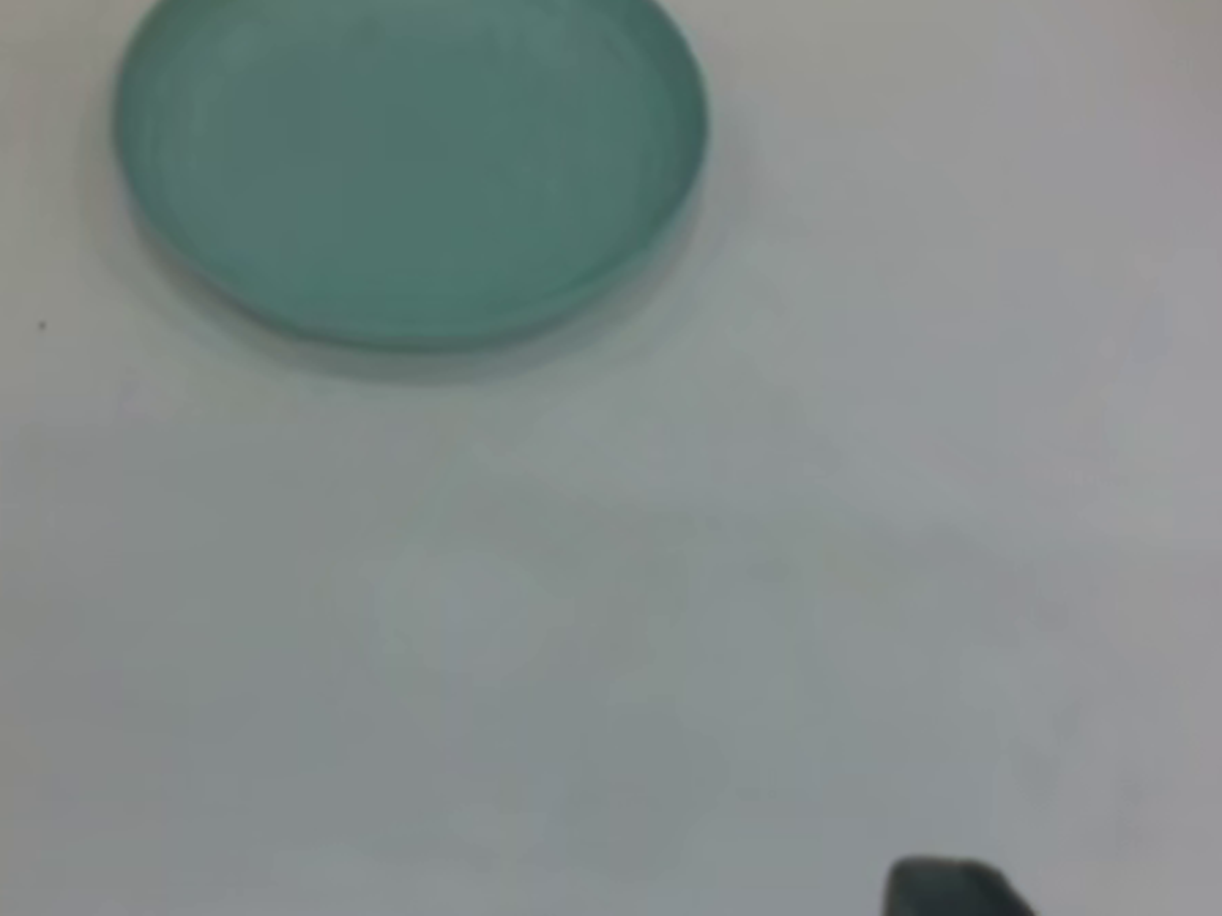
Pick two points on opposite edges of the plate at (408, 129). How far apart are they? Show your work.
Real span ≈ 20.2 cm
Edge pixels: (116, 129), (706, 129)
Span in pixels = 706 - 116 = 590 px
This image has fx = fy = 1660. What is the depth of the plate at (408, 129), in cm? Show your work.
Distance = focal length * real span / span in pixels = 1660 * 20.2 / 590 = 56.8 cm
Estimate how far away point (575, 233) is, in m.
0.562
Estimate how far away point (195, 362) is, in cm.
53.9
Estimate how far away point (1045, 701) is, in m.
0.486
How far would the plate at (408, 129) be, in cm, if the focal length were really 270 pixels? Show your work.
Distance = focal length * real span / span in pixels = 270 * 20.2 / 590 = 9.2 cm
